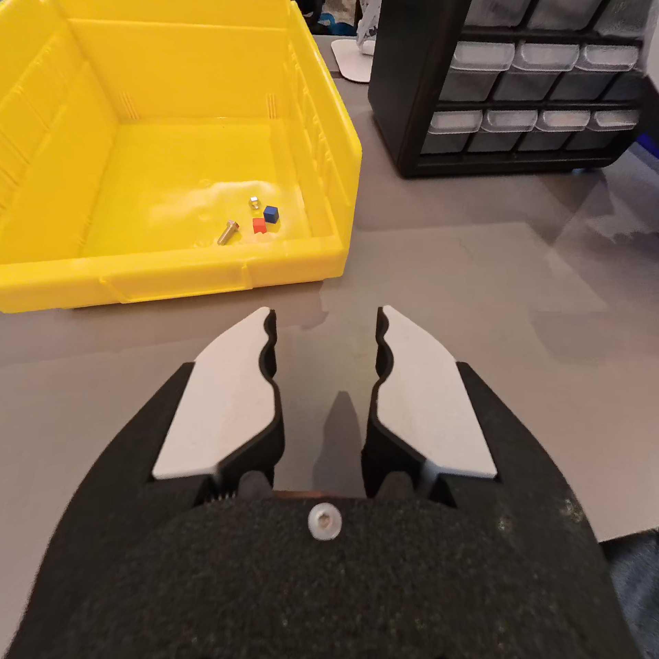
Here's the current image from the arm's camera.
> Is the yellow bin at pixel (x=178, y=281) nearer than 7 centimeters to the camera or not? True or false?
false
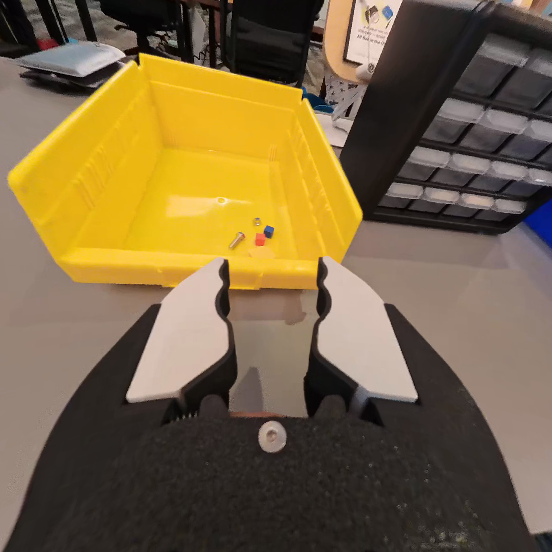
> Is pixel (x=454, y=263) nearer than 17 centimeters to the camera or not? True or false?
false
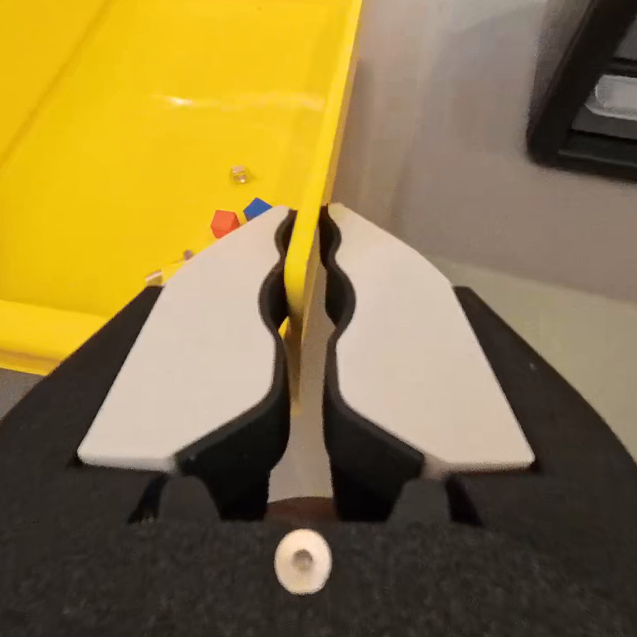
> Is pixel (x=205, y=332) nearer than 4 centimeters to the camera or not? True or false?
false
